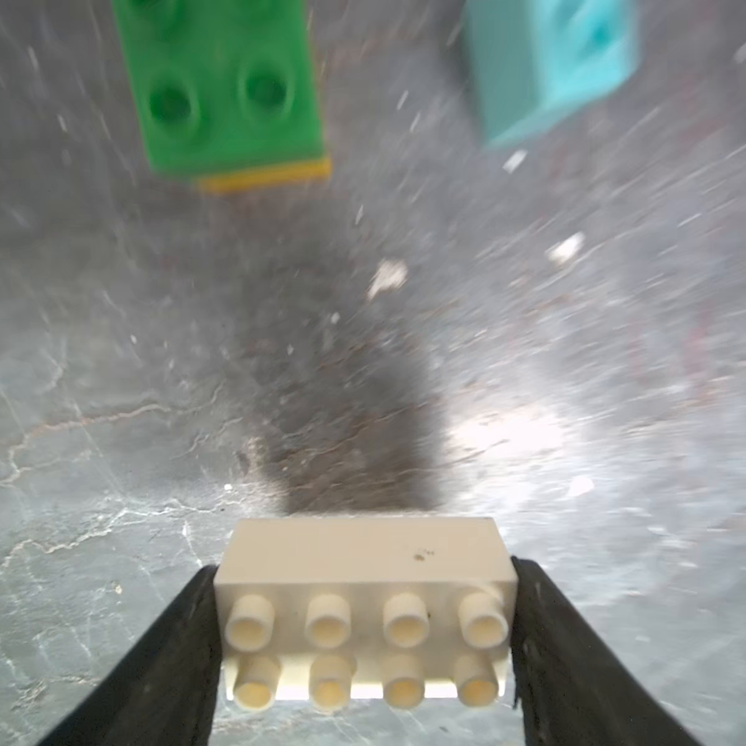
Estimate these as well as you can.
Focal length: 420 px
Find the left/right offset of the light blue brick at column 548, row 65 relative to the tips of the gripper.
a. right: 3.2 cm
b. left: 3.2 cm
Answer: a.
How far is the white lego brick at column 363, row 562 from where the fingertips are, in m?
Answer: 0.012 m
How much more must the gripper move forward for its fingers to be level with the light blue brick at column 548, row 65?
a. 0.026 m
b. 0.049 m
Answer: a.
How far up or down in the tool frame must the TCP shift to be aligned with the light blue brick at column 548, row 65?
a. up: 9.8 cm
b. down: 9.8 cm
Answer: a.
